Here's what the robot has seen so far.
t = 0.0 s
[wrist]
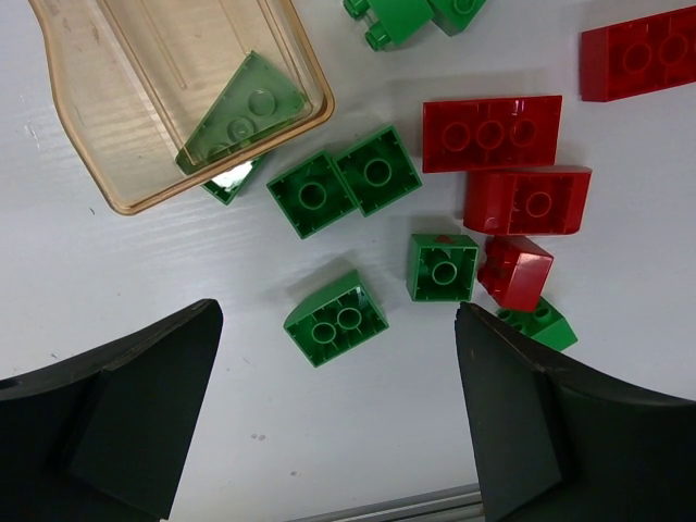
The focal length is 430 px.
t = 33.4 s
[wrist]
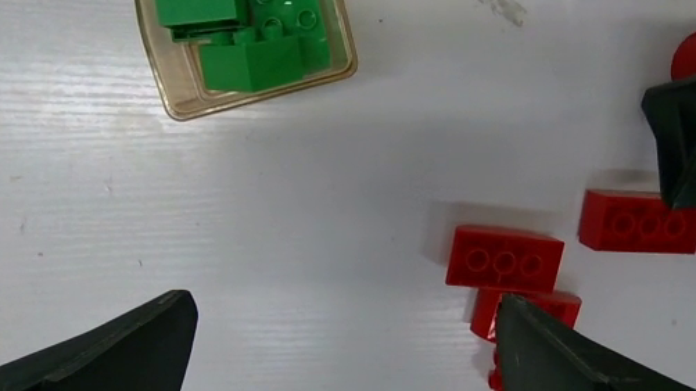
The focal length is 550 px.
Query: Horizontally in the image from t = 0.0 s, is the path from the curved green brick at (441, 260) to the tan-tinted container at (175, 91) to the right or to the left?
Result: Left.
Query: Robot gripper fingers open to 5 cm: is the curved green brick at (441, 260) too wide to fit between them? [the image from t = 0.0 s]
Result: Nope.
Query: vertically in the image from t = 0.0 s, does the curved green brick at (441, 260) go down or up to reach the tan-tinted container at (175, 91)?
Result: Up.
